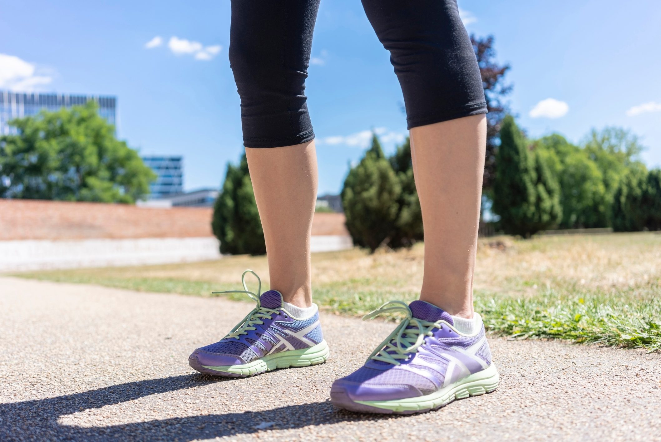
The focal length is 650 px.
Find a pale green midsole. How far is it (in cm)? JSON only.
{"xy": [443, 394], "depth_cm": 95.7}
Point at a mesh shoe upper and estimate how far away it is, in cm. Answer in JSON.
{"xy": [420, 363], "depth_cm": 97.0}
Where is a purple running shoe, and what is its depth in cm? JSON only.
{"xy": [418, 365], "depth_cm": 96.6}
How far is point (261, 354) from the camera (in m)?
1.18
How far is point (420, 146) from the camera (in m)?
1.02
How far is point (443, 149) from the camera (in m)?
1.00
